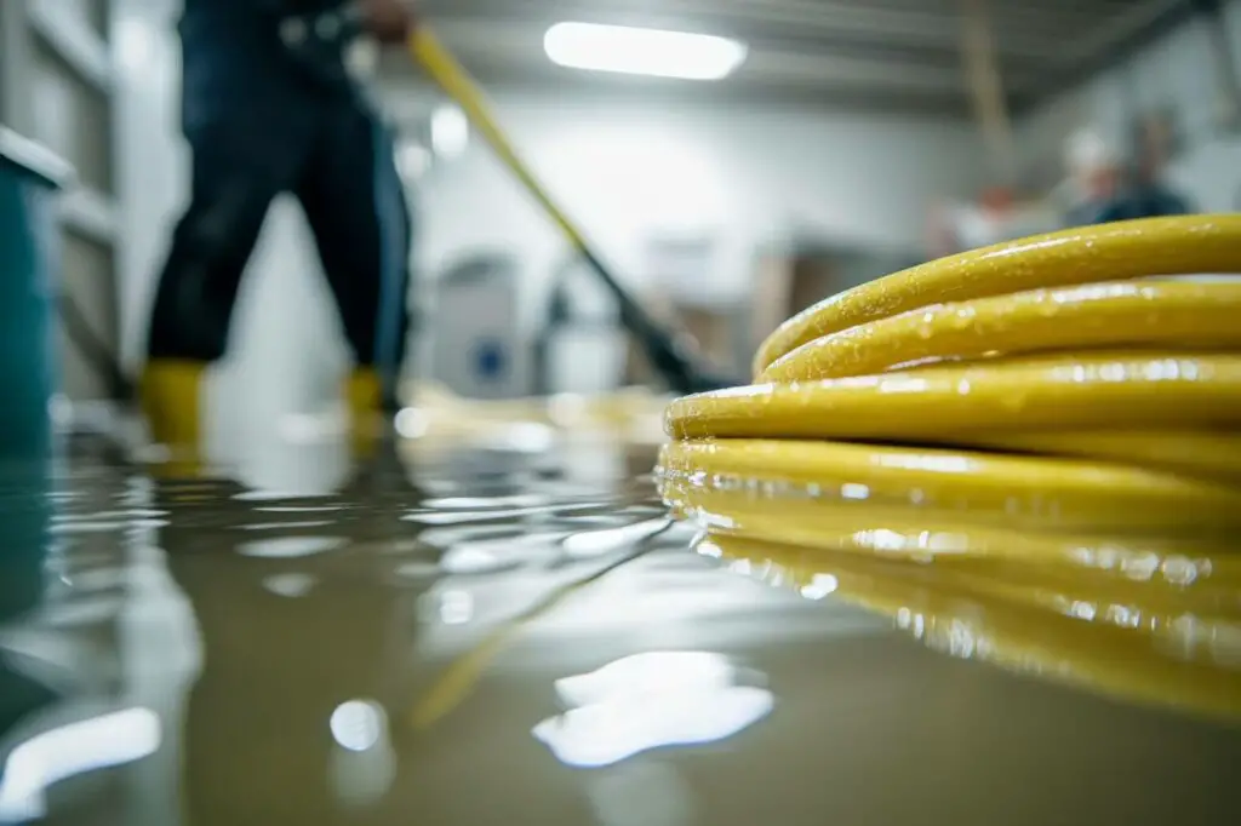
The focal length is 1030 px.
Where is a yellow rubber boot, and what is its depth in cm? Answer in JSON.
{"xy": [175, 409], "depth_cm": 180.4}
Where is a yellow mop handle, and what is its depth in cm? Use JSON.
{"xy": [485, 120], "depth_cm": 222.6}
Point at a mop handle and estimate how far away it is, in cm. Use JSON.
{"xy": [508, 155], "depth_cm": 226.9}
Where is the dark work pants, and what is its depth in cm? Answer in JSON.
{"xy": [331, 208], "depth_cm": 205.0}
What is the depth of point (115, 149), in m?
3.073
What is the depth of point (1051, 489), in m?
0.860
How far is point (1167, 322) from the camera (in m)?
0.850
